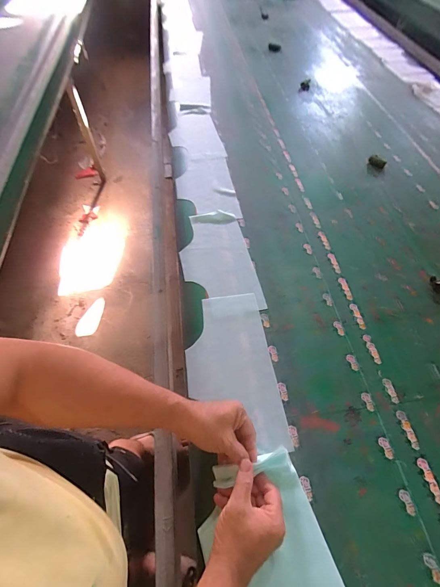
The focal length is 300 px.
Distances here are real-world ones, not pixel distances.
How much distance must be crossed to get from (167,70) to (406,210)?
1319mm

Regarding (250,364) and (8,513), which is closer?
(8,513)

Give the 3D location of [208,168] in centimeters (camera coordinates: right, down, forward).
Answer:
(-3.8, -40.2, 97.0)

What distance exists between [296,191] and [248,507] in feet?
2.65

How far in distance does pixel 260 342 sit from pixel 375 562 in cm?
36.9

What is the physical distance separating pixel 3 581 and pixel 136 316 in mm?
1514

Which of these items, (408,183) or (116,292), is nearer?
(408,183)

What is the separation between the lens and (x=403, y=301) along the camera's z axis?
68.8cm

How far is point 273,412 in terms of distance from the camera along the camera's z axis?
1.788ft

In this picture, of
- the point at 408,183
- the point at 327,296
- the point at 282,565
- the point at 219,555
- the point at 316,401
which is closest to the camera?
the point at 219,555

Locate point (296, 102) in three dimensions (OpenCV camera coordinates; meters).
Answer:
(0.328, -0.823, 1.296)

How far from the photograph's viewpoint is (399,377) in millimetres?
585

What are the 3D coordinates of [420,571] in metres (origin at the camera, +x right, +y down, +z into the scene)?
(0.285, 0.394, 0.427)

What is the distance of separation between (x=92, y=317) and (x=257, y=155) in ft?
4.12

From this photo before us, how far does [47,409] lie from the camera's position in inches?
14.50

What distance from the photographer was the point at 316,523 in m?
0.45

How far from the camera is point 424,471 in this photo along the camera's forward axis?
0.49 metres

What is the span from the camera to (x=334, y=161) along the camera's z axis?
1.04 m

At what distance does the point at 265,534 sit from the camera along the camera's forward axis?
385 millimetres

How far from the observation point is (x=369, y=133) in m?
1.12

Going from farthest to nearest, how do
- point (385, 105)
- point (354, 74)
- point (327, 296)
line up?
point (354, 74) → point (385, 105) → point (327, 296)

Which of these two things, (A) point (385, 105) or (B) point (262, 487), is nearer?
(B) point (262, 487)

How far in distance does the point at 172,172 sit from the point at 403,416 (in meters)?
0.91
